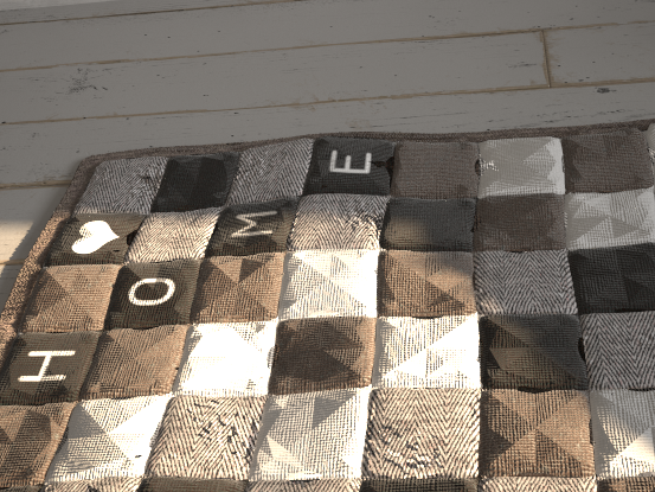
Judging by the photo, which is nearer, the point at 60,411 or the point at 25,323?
the point at 60,411

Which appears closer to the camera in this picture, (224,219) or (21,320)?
(21,320)

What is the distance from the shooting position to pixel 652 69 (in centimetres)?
145

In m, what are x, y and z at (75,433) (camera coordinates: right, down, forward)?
(-0.25, 0.19, 1.08)

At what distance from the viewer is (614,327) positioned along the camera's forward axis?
3.55 feet

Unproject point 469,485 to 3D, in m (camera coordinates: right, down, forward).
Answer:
(0.13, 0.22, 0.97)

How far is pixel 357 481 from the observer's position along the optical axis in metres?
1.00

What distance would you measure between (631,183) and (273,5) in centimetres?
76

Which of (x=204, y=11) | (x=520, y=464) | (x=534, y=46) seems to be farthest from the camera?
(x=204, y=11)

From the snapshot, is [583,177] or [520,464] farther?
[583,177]

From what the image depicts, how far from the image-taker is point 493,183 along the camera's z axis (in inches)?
50.7

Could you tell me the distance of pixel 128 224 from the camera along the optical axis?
1.33 meters

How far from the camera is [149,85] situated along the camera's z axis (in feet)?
5.32

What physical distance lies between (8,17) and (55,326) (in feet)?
2.85

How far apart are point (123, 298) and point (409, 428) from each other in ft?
1.27

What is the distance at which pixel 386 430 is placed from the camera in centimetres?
103

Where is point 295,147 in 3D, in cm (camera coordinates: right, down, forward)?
(-4, -13, 139)

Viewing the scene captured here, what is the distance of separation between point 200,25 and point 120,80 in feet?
0.60

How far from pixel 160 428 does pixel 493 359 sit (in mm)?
342

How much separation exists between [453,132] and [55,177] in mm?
555

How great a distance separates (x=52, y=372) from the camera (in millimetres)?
1155

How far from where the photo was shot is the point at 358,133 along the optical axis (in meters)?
1.42

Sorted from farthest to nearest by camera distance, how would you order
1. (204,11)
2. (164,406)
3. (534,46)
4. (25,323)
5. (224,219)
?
1. (204,11)
2. (534,46)
3. (224,219)
4. (25,323)
5. (164,406)
